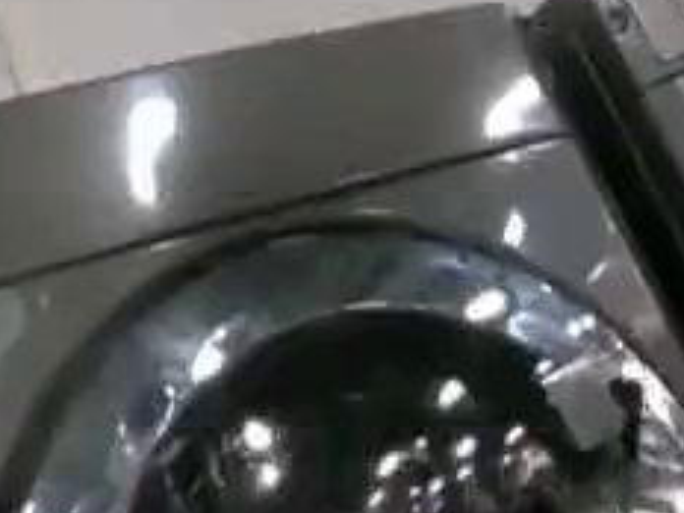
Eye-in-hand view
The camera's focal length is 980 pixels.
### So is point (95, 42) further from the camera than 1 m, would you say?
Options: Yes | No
Yes

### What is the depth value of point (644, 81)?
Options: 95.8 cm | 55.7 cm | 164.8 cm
95.8 cm

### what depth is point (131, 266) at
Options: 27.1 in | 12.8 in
27.1 in

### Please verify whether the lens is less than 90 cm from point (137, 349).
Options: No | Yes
Yes

